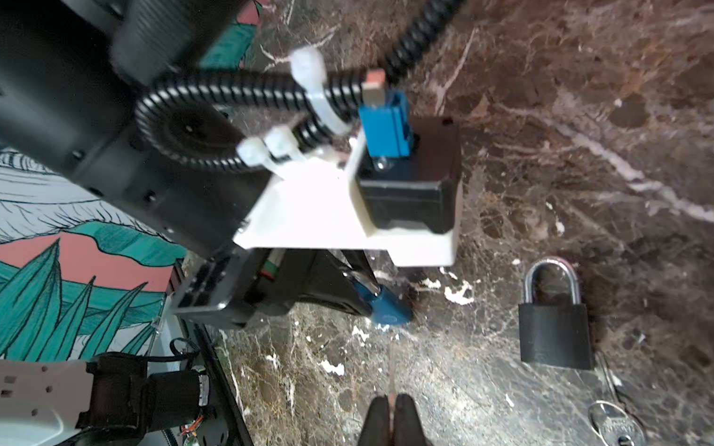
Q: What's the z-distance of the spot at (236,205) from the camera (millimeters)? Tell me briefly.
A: The spot at (236,205) sits about 143 mm away.
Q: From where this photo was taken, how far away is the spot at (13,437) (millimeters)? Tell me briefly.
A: It's about 295 mm away.
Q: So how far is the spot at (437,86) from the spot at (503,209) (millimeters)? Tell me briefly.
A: About 111 mm apart.
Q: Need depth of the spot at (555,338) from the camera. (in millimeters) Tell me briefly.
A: The camera is 141 mm from the spot at (555,338).
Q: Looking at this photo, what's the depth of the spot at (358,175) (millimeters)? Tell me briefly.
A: Maybe 99 mm.
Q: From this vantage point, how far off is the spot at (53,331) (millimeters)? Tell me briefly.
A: The camera is 609 mm from the spot at (53,331).
